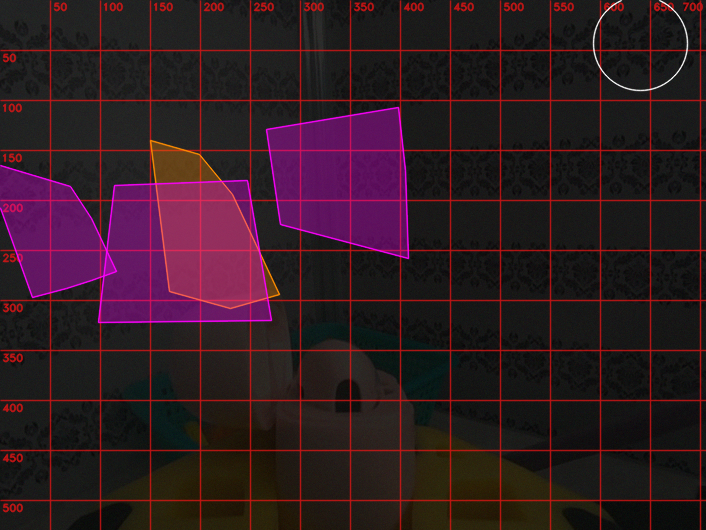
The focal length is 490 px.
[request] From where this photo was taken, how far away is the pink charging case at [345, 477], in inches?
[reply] around 2 inches
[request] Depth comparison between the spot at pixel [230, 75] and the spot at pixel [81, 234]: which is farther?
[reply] the spot at pixel [230, 75]
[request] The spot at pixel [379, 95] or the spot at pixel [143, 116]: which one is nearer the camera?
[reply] the spot at pixel [143, 116]
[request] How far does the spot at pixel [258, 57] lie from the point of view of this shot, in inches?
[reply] around 28 inches
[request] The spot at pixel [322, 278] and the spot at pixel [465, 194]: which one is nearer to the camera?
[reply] the spot at pixel [465, 194]
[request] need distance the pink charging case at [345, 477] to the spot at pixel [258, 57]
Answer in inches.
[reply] around 30 inches
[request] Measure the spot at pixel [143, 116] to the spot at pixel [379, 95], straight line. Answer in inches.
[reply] around 14 inches
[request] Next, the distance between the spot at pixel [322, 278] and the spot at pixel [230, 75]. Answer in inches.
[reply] around 14 inches
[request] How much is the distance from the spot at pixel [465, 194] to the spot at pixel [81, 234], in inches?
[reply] around 20 inches
